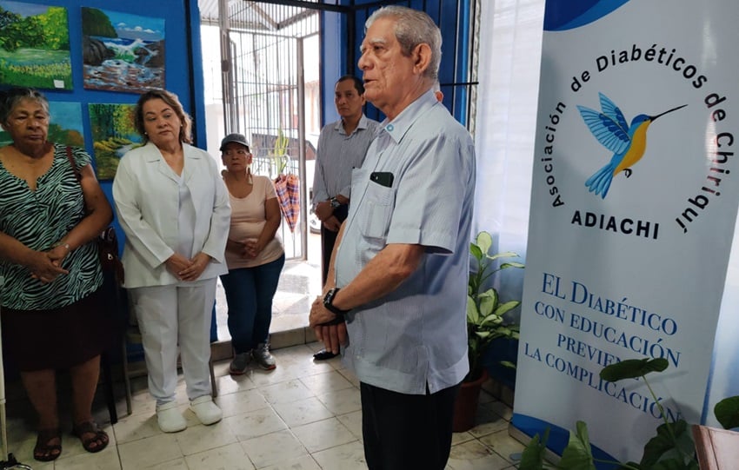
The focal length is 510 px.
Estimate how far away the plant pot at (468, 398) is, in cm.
245.1
